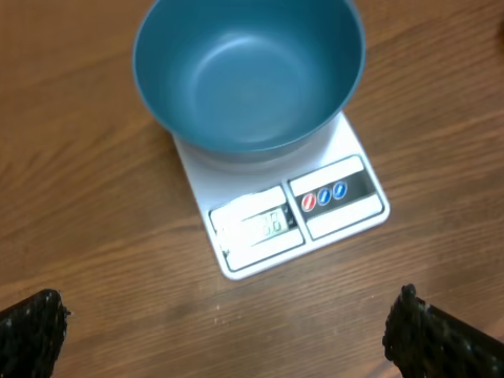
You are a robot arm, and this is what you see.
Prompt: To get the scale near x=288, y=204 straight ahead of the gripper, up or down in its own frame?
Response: Down.

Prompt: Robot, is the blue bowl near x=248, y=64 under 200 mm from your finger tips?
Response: No.

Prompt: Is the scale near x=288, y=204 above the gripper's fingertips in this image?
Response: Yes.

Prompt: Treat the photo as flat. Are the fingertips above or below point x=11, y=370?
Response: Above.

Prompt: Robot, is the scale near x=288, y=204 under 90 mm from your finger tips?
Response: No.

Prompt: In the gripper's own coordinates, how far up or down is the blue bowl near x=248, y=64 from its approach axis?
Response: Up by 38 mm.

